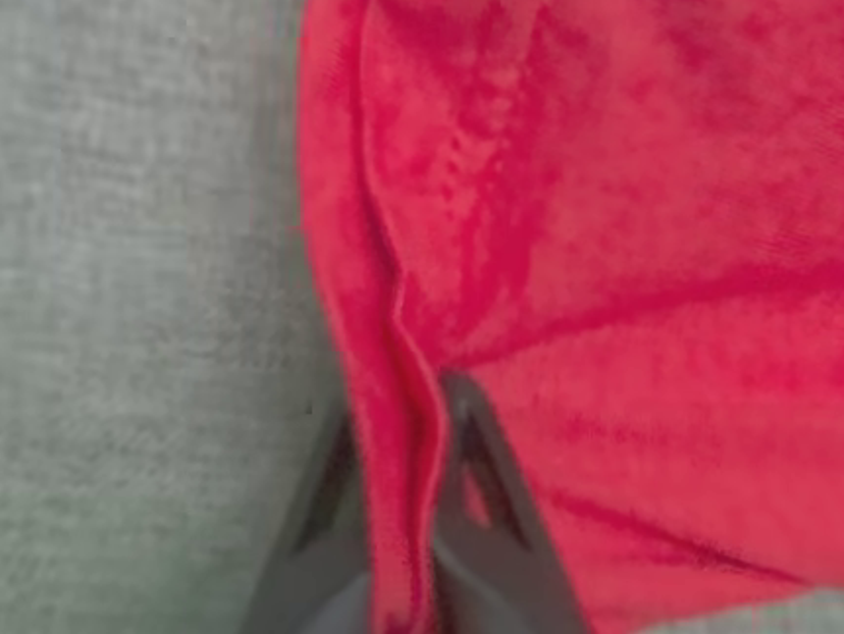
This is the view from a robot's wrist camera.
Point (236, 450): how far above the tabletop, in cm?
0.0 cm.
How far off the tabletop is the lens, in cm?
9.9 cm.
